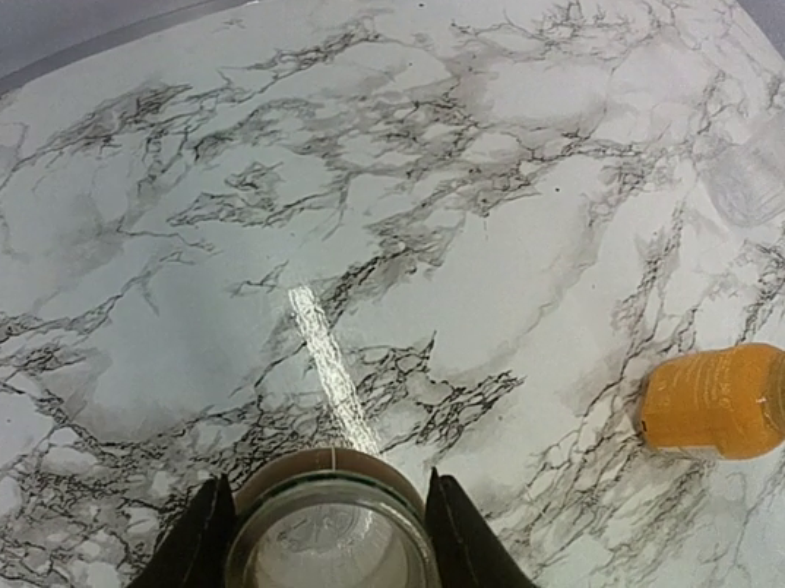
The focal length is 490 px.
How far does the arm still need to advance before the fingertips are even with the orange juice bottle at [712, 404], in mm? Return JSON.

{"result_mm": 72}

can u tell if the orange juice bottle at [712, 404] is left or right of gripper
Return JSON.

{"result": "right"}

